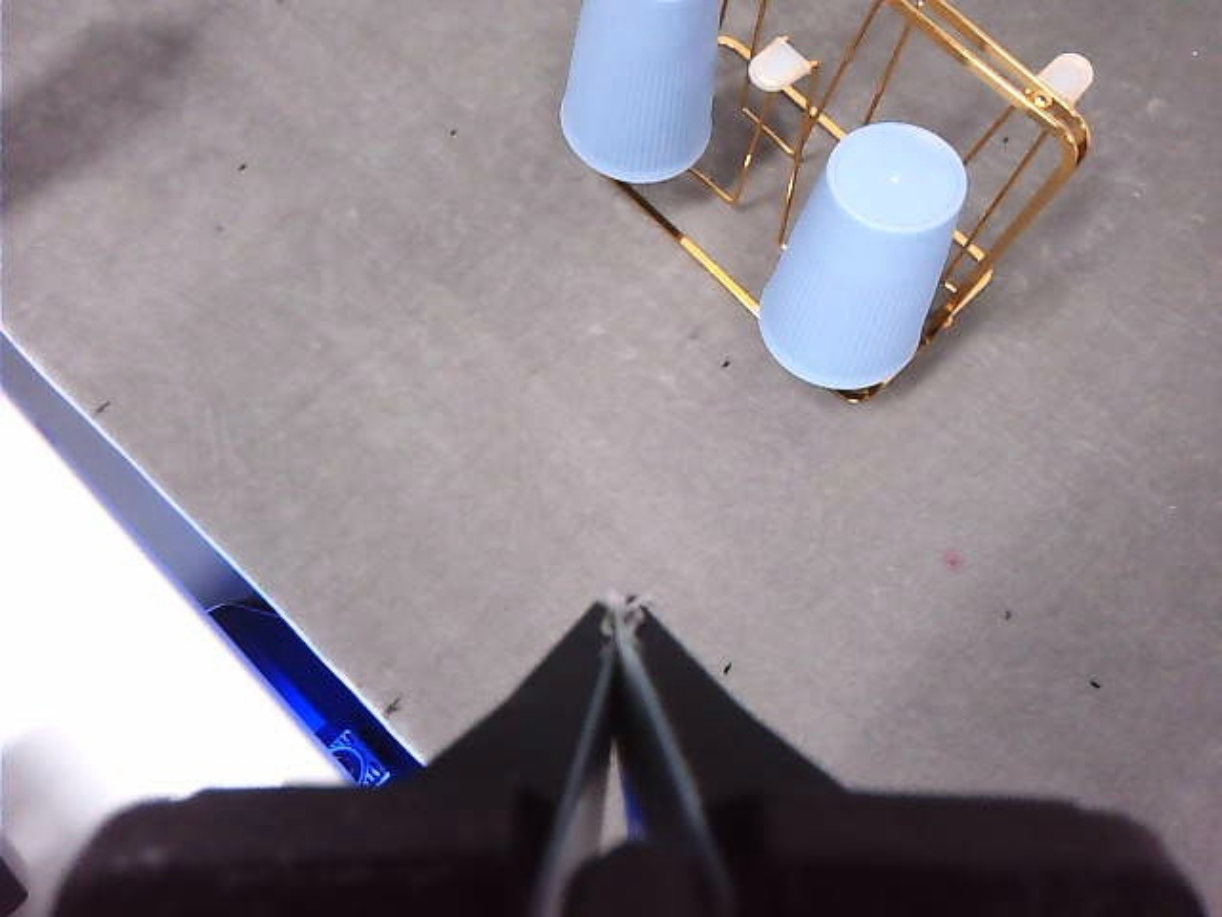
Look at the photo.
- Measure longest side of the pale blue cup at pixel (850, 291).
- At full length, the pale blue cup at pixel (850, 291) measures close to 13 cm.
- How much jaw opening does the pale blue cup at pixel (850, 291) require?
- The estimated width of the pale blue cup at pixel (850, 291) is 7 cm.
